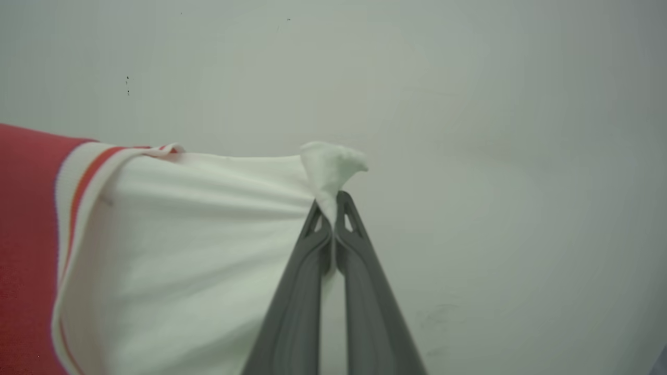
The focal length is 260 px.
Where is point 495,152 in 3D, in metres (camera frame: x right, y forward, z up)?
(0.274, 0.424, 0.054)

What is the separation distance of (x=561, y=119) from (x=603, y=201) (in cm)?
18.3

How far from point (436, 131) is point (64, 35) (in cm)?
68.7

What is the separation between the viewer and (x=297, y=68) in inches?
17.01

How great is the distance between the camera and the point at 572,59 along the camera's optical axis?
1.241 ft

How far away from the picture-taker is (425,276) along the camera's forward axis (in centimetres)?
49.5

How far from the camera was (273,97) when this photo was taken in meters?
0.438

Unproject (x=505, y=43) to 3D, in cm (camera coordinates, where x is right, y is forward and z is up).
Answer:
(27.4, 39.1, 22.3)

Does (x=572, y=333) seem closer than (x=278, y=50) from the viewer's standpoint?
No

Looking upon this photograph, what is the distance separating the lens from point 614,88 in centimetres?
37.4

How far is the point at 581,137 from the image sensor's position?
1.288 feet

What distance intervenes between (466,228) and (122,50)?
0.700 metres

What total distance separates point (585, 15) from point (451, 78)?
0.720 feet

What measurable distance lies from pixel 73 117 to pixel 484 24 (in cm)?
74.7

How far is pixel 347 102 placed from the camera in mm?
436

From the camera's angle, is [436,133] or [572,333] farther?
[572,333]

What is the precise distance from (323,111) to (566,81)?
0.390 metres

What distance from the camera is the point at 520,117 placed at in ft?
1.329

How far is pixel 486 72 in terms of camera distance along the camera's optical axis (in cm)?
40.2

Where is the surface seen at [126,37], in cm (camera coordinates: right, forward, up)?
(-36.1, 42.7, 25.6)
